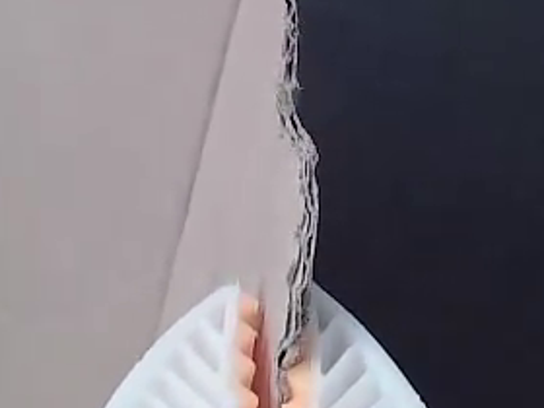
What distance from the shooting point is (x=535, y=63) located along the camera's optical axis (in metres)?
0.309

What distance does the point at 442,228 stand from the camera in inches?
11.81

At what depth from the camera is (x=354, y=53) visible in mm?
319

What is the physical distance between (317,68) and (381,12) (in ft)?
0.087

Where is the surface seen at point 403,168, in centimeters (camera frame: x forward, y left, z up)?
(30.7, -3.8, 1.0)

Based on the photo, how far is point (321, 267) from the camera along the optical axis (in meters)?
0.302

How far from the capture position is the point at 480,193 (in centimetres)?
30.1

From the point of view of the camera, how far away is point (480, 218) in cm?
29.9

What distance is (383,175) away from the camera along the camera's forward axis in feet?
1.007

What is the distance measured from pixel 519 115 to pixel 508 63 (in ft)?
0.056

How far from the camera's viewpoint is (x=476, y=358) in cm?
28.8

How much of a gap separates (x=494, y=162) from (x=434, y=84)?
0.098ft

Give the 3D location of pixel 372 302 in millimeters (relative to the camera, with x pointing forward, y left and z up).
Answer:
(298, -28, -27)

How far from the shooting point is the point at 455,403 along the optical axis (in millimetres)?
286

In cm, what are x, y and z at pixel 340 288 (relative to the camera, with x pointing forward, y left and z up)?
(30.0, -1.9, -2.4)

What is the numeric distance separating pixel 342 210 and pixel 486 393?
0.067 meters

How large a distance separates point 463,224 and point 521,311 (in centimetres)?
3.0
